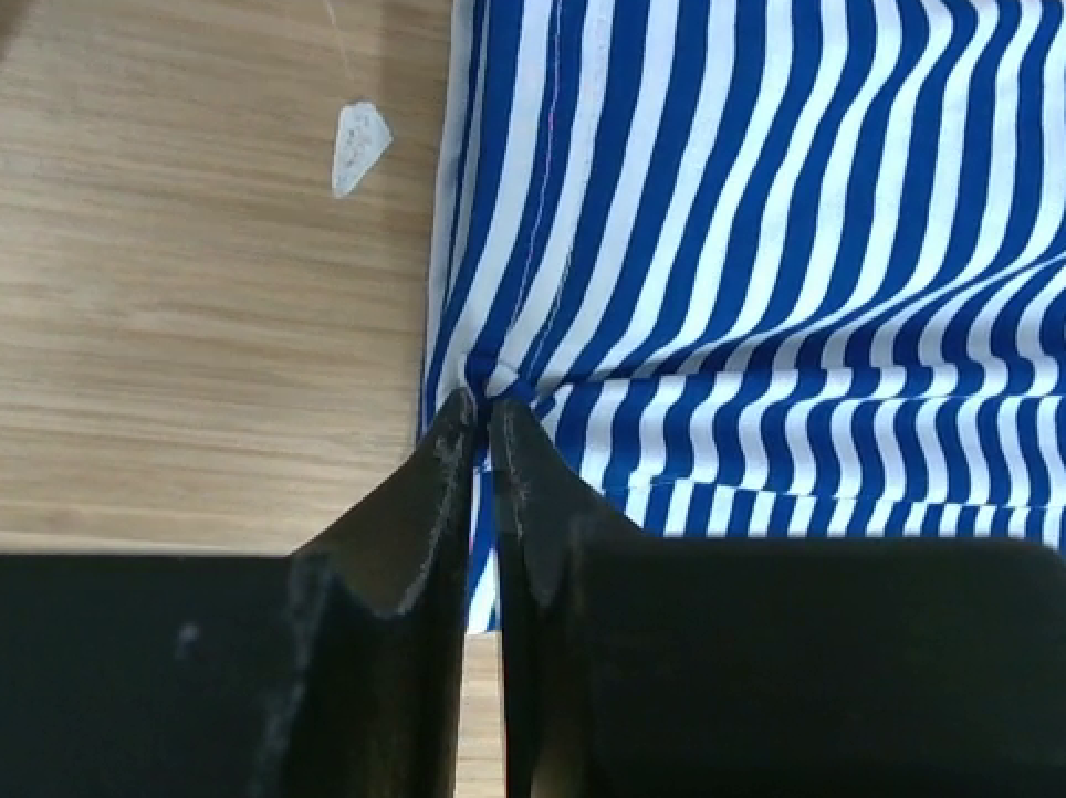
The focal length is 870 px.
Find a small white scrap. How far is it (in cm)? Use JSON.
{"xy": [363, 135], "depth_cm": 14.5}
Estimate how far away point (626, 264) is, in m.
0.155
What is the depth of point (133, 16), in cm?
13.1
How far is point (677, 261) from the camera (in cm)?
15.7
